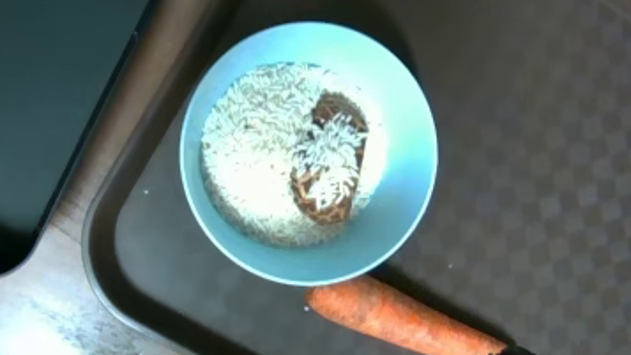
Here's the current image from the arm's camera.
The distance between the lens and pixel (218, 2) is 29.7 centimetres.
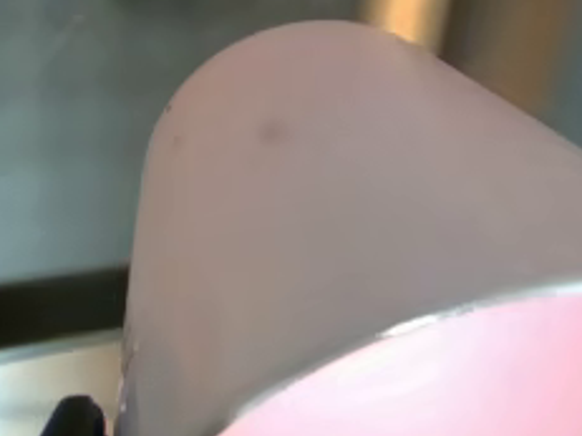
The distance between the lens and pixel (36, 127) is 19.9 centimetres.
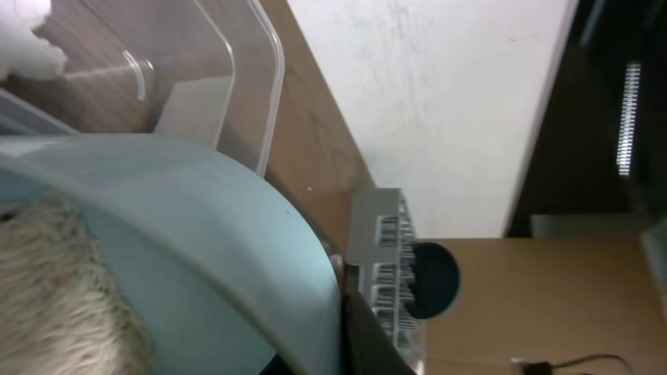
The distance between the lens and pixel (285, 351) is 6.1 centimetres.
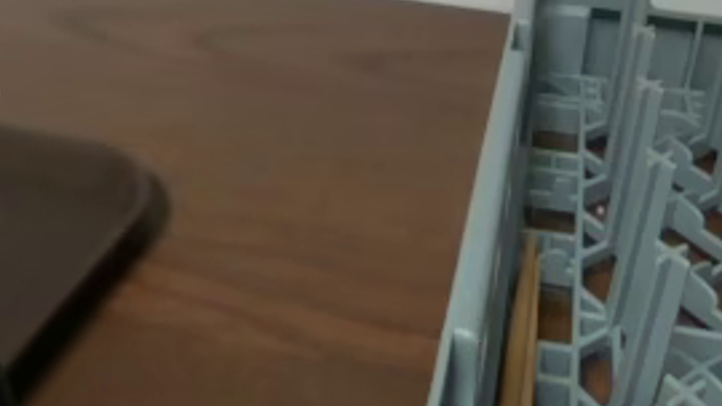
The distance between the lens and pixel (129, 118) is 47.3 centimetres.
